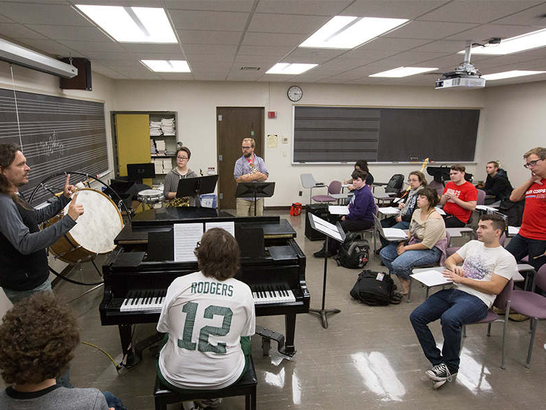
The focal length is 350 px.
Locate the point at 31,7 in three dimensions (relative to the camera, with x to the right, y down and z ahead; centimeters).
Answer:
(-175, -143, 245)

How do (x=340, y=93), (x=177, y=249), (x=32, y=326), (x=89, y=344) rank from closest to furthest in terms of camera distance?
(x=32, y=326) → (x=177, y=249) → (x=89, y=344) → (x=340, y=93)

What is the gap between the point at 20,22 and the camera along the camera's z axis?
2.82m

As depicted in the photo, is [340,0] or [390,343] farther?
[390,343]

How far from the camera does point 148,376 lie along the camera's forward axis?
2550 millimetres

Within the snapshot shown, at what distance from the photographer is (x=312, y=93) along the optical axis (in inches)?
287

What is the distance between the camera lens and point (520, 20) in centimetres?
292

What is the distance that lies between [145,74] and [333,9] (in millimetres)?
4304

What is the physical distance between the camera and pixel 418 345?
3052 mm

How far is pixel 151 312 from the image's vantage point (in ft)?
7.30

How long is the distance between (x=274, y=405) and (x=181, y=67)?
484 centimetres

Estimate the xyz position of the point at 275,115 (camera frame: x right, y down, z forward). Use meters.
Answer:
(0.04, -1.86, 7.24)

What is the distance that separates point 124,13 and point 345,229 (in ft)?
11.5

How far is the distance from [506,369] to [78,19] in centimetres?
441

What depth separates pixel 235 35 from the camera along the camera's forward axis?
3.33 m

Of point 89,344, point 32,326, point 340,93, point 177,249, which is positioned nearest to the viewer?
point 32,326

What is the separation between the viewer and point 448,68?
5328mm

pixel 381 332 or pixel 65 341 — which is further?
pixel 381 332

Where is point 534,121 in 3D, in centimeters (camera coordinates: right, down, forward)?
(503, -160, 689)

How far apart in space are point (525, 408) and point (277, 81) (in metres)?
6.21

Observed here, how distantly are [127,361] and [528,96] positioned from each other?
821 cm

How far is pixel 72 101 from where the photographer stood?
4583mm

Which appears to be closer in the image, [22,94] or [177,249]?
[177,249]
